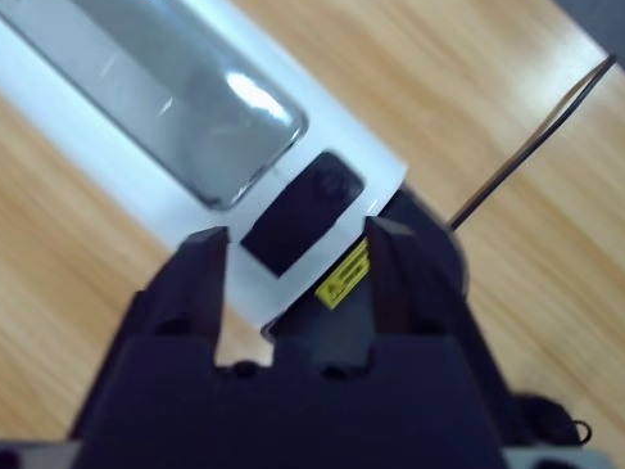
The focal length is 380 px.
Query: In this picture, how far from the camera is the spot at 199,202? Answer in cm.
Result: 13.4 centimeters.
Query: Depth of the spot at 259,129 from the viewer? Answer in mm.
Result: 135 millimeters.
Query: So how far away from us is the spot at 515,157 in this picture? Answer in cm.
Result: 38.4 centimeters.
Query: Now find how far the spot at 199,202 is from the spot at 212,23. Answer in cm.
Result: 6.6 centimeters.
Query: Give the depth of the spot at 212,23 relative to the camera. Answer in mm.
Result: 141 millimeters.
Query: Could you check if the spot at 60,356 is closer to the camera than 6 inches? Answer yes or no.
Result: No.
